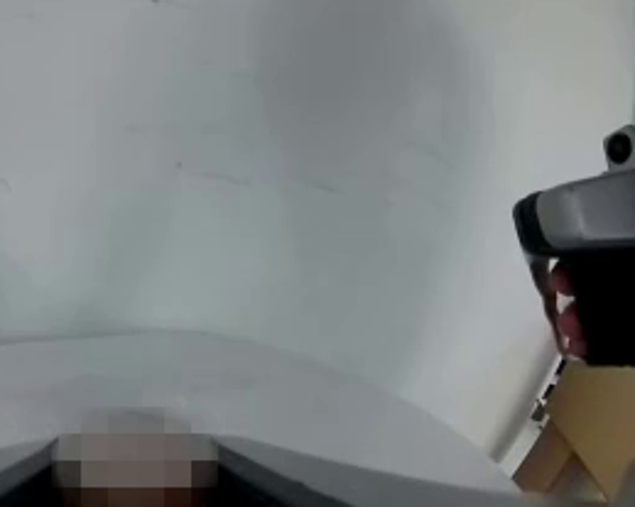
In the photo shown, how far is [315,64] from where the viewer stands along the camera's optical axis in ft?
1.305

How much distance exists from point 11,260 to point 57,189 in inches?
3.19

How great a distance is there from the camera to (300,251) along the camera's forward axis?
1.511 feet

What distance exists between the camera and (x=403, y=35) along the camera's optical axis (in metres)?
0.471

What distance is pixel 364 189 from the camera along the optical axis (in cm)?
49.7

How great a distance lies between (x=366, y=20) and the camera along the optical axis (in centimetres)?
42.7

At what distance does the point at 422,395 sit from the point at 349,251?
0.466m

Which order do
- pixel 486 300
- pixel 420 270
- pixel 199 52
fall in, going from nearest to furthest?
pixel 199 52 < pixel 420 270 < pixel 486 300

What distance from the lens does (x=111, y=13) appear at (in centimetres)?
25.1

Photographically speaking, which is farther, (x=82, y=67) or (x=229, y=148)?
(x=229, y=148)

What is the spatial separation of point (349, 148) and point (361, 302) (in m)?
0.222

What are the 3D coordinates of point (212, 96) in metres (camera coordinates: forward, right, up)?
(0.333, -0.091, 0.152)

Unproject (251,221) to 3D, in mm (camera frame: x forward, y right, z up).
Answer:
(403, -69, 35)

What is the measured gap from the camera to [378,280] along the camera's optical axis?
1.885ft

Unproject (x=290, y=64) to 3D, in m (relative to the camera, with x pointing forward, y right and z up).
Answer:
(0.378, -0.017, 0.196)

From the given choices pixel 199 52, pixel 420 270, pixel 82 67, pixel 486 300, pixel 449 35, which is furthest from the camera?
pixel 486 300

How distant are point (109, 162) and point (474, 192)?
591mm

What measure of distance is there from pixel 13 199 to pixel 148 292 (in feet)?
0.542

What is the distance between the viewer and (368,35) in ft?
1.428

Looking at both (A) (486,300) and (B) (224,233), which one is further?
(A) (486,300)

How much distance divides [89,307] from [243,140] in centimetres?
23.2

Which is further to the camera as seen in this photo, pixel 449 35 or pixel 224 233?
pixel 449 35

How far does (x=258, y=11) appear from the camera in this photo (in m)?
0.339
